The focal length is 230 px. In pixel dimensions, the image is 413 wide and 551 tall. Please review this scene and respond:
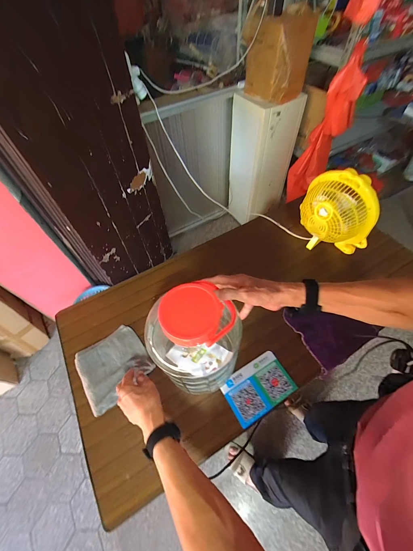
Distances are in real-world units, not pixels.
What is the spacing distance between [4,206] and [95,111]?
1.614ft

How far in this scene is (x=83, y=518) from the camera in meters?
1.035

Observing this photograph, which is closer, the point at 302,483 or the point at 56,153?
the point at 302,483

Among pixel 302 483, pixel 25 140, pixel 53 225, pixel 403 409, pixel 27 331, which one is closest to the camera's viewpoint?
pixel 403 409

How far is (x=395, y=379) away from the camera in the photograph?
48.9 cm

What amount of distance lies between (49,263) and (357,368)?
1.715 meters

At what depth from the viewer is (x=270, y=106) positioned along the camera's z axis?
4.024 ft

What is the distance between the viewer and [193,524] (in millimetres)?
289

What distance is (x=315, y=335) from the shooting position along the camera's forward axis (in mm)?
682

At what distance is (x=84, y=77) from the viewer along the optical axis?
0.755 metres

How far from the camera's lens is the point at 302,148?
156.6cm

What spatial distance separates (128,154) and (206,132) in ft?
2.074

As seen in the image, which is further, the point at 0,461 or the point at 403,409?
the point at 0,461

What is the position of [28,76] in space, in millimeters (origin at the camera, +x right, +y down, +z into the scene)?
(-503, -564, 657)

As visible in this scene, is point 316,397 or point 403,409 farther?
point 316,397

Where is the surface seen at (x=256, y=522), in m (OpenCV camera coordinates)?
(0.211, 1.053, 0.989)

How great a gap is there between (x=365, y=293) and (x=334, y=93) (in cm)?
124.4

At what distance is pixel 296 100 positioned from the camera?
4.118 ft

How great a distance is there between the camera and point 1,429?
124.3cm

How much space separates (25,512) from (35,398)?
481 millimetres

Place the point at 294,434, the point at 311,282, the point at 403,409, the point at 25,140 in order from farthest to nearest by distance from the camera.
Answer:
the point at 294,434 > the point at 25,140 > the point at 311,282 > the point at 403,409

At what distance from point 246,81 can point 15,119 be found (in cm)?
114.1

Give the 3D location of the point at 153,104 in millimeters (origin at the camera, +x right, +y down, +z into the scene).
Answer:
(-258, -832, 1131)
